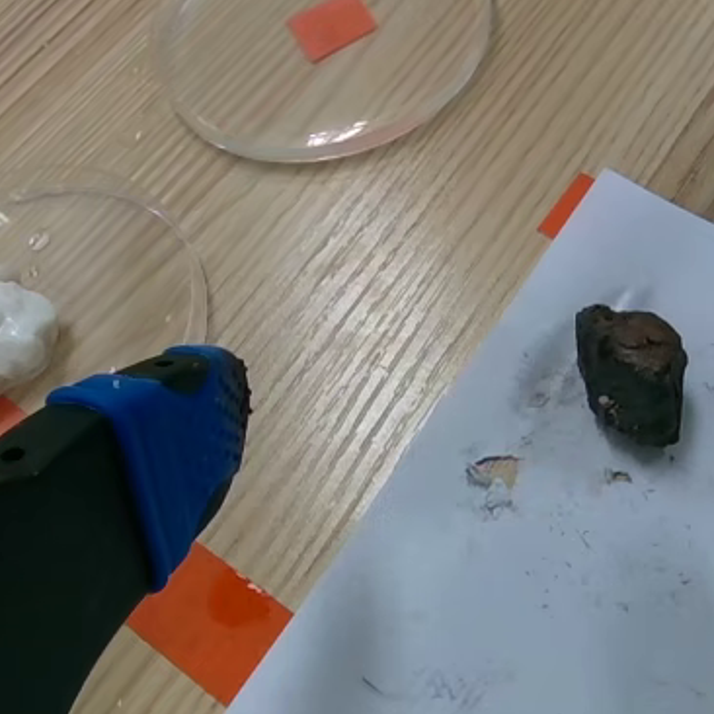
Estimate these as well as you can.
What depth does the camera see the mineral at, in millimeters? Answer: 133 millimeters.
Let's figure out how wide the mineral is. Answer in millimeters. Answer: 19 millimeters.
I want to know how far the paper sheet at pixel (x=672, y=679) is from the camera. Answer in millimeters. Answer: 130 millimeters.
